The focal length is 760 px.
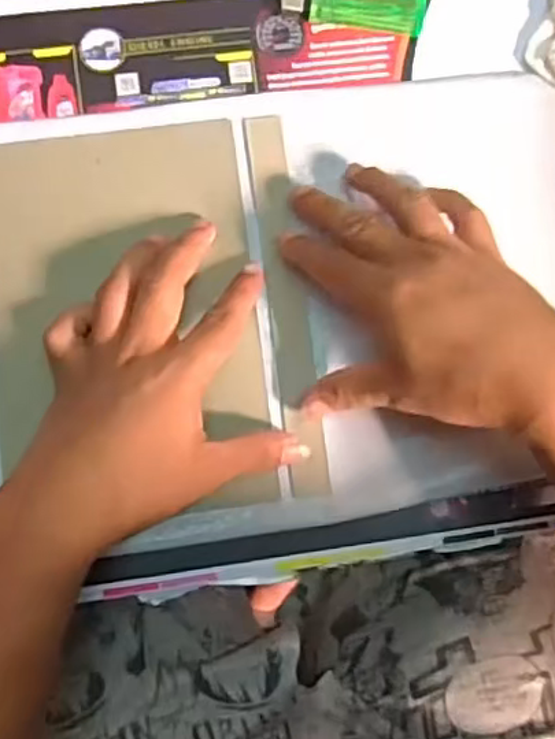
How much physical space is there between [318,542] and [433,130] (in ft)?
0.789

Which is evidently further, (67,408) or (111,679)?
(111,679)

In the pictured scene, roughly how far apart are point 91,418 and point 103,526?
0.052 meters

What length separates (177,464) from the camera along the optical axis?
0.359 m

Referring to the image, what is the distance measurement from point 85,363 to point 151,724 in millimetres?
213

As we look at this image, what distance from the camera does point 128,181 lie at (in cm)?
41.7

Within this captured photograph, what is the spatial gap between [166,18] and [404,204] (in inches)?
6.89

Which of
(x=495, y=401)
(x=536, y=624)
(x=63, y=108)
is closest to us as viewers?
(x=495, y=401)

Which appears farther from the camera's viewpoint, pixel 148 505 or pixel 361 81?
pixel 361 81

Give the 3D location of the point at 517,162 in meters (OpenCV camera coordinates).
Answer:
(0.137, -0.119, 0.428)

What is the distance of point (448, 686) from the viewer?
45.2 cm

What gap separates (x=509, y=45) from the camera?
43.3cm

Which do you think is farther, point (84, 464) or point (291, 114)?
point (291, 114)

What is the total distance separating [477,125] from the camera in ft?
1.411

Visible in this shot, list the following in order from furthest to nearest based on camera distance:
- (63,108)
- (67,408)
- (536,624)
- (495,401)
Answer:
(536,624) → (63,108) → (67,408) → (495,401)

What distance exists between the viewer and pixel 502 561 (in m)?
0.480

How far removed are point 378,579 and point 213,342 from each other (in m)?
0.225

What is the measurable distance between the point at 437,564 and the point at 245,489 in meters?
0.154

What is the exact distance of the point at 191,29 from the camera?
1.383ft

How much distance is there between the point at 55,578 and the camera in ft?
1.082

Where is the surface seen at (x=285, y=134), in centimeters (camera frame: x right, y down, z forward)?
(0.5, -13.1, 42.0)

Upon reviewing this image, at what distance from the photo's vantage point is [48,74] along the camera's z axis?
416mm

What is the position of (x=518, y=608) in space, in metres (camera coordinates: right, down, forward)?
(0.146, 0.144, 0.468)
